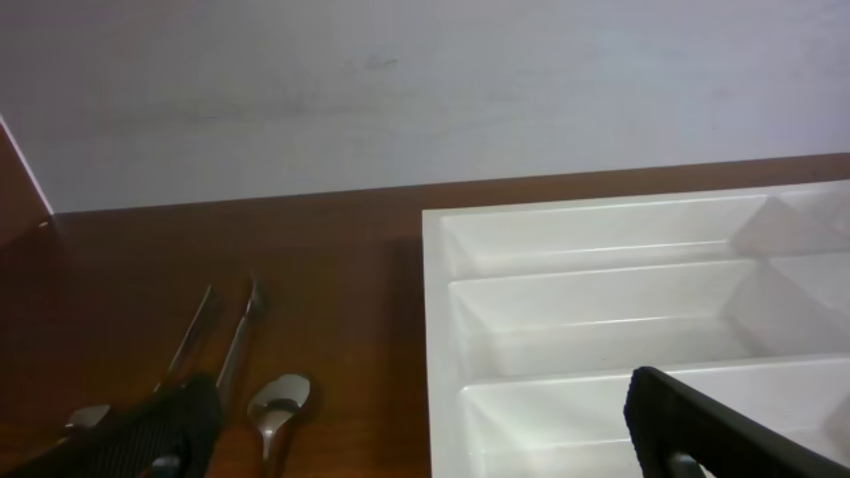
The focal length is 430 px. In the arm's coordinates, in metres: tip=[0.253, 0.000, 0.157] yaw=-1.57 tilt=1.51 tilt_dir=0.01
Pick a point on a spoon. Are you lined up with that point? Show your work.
Spoon: at (279, 400)
Spot straight below the gripper: below the picture
Offset right in the picture ≈ -0.117 m
Offset up in the picture ≈ 0.142 m
Picture right, in the arm's axes = (cos(yaw), sin(yaw)) = (cos(-1.57), sin(-1.57)) = (0.001, -1.000)
Picture up, in the arm's axes = (-sin(yaw), cos(yaw)) = (1.000, 0.001)
Move = offset right · picture right + offset up · picture up = -0.117 · (0.001, -1.000) + 0.142 · (1.000, 0.001) = (0.142, 0.117) m
Goal = tip + move = (0.253, 0.000) + (0.142, 0.117) = (0.395, 0.117) m
Distance to move = √(0.142² + 0.117²) = 0.184 m
Lined up (within 0.02 m)? 0.184 ≥ 0.02, so no
